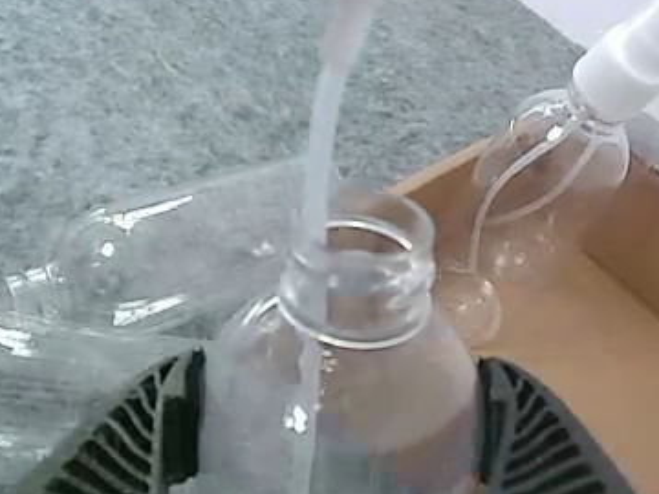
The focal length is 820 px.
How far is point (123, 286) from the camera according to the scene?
0.276m

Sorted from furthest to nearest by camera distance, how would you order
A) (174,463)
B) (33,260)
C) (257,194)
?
1. (257,194)
2. (33,260)
3. (174,463)

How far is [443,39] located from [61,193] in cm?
24.6

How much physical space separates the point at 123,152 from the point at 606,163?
7.00 inches

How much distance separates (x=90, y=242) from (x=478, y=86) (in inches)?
9.26

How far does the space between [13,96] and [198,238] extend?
9.3 cm

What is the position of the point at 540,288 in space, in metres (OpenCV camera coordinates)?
(0.087, 0.017, 0.339)

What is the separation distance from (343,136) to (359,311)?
0.255 m

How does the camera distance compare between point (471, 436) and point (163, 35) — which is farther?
point (163, 35)

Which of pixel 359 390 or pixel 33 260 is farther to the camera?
pixel 33 260

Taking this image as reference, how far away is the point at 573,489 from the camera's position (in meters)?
0.099

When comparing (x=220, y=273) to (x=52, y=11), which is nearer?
(x=220, y=273)

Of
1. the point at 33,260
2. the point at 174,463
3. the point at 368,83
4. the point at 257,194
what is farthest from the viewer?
the point at 368,83

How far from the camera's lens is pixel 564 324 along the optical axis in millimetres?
331

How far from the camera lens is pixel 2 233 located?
276mm

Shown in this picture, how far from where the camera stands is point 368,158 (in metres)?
0.364

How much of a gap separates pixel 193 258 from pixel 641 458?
176 millimetres

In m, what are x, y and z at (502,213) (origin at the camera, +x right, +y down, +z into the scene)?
(0.058, -0.011, 0.275)

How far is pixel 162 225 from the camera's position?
29.9cm

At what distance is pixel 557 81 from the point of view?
18.28 inches

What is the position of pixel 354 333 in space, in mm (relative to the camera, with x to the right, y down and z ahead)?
(4, 13, 121)

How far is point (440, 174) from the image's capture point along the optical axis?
0.937 ft

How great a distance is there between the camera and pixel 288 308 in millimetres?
124
